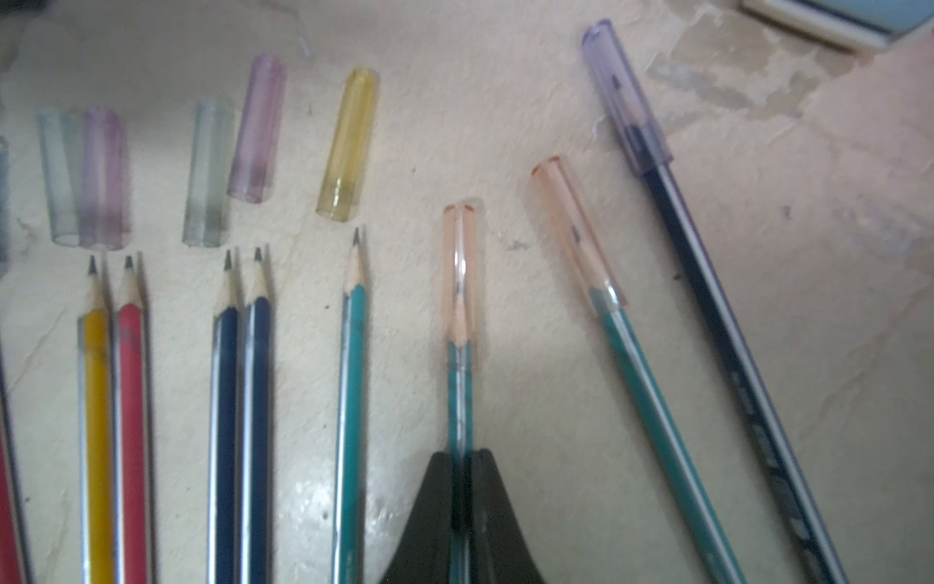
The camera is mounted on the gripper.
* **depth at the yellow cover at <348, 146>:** 10.8 centimetres
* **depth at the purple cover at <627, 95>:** 10.3 centimetres
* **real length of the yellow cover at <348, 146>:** 5.2 centimetres
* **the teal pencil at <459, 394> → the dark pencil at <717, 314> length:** 7.9 centimetres
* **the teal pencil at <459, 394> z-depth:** 10.1 centimetres
